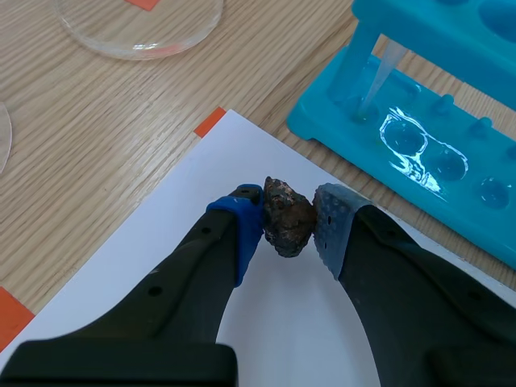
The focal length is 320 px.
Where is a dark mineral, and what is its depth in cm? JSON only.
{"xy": [291, 217], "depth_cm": 11.7}
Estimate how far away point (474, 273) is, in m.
0.133
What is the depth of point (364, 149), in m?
0.138
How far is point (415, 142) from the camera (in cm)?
14.2
